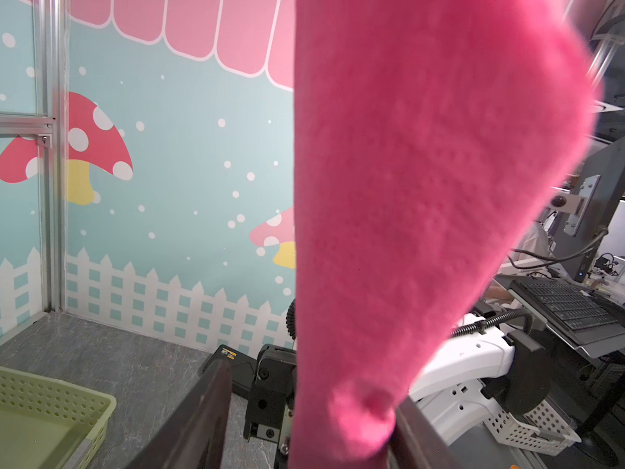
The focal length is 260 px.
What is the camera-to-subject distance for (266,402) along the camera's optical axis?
0.188 metres

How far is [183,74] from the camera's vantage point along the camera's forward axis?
51.1 centimetres

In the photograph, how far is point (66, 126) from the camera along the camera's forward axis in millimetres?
531

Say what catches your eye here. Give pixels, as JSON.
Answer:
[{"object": "napkin", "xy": [424, 203]}]

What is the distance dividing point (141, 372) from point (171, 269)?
22.1cm

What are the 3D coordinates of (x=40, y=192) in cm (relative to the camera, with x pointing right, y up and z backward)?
(-61.3, 8.8, -54.7)

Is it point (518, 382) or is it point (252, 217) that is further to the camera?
point (252, 217)

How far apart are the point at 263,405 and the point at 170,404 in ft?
1.565

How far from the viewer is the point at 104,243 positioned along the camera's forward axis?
2.035 feet

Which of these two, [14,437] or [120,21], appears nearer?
[14,437]

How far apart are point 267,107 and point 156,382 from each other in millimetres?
604

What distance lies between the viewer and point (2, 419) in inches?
16.34

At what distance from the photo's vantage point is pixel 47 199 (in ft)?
1.827

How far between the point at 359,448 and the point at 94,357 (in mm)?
729

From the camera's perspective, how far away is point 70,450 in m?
0.415

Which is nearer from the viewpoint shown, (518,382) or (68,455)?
(518,382)

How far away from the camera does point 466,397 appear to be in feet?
1.240

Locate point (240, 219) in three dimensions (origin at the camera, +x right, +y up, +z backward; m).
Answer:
(-0.171, 0.034, -0.610)
